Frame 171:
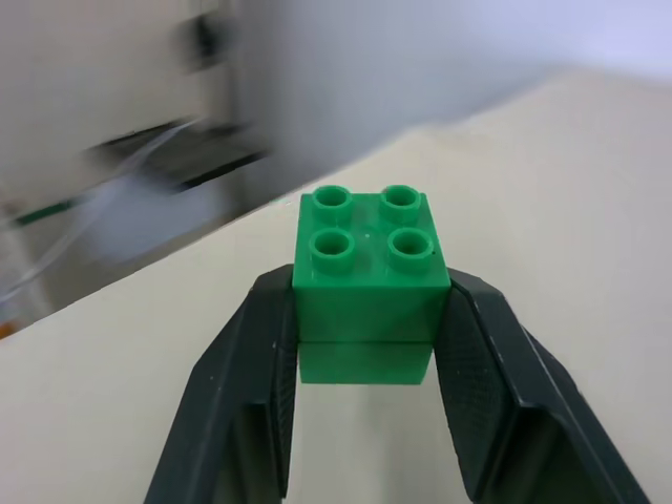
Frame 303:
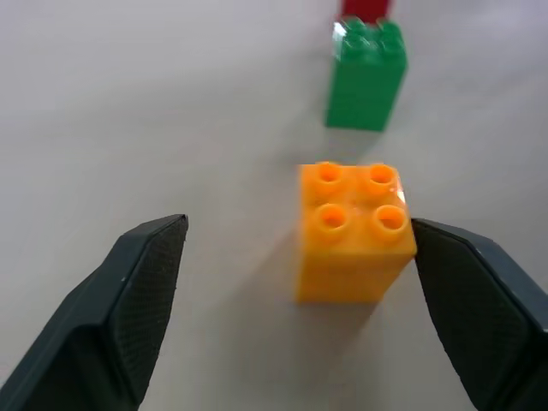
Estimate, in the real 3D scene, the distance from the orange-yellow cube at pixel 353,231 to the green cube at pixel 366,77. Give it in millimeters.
The 3D distance between the orange-yellow cube at pixel 353,231 and the green cube at pixel 366,77 comes to 95 millimeters.
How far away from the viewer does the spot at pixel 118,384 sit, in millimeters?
The distance between the lens and the spot at pixel 118,384 is 63 millimeters.
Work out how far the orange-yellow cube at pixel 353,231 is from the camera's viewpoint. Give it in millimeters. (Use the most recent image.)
The camera is separated from the orange-yellow cube at pixel 353,231 by 98 millimeters.
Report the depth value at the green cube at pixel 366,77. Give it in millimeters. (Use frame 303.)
Relative to the camera, the green cube at pixel 366,77 sits at a depth of 160 millimeters.
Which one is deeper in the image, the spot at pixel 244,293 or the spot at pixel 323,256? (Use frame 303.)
Comparing the spot at pixel 323,256 with the spot at pixel 244,293, the object at greater depth is the spot at pixel 244,293.
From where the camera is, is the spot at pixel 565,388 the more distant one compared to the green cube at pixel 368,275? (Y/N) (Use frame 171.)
N
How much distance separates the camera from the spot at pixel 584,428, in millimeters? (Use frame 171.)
The estimated depth of the spot at pixel 584,428 from the camera is 59 millimeters.
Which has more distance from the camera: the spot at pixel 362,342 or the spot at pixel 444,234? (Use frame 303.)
As for the spot at pixel 444,234 and the spot at pixel 362,342, the farther away is the spot at pixel 362,342.
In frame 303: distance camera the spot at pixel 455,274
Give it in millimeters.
The range from the camera to the spot at pixel 455,274 is 76 millimeters.
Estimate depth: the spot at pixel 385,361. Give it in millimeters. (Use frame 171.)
In camera coordinates, the spot at pixel 385,361 has a depth of 98 millimeters.
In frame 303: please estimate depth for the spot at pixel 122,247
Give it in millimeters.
The z-distance from the camera to the spot at pixel 122,247 is 71 millimeters.
